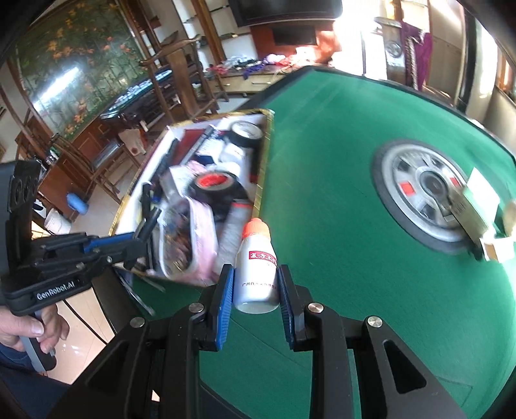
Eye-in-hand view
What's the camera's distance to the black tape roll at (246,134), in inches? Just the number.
11.3

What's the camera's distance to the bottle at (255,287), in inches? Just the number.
4.0

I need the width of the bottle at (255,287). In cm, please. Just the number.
2.4

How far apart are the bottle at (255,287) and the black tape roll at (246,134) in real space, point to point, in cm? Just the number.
25.1

